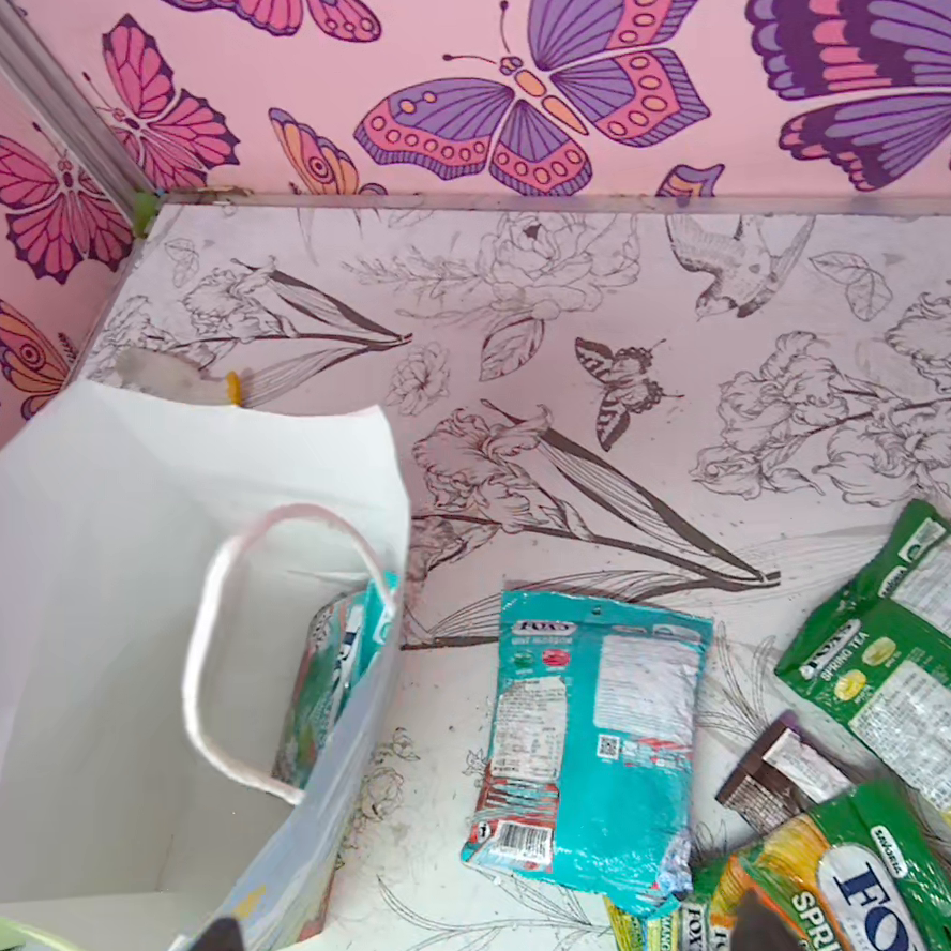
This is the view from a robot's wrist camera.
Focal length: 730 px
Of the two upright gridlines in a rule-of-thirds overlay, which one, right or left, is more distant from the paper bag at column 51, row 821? right
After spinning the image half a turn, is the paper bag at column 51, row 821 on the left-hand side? no
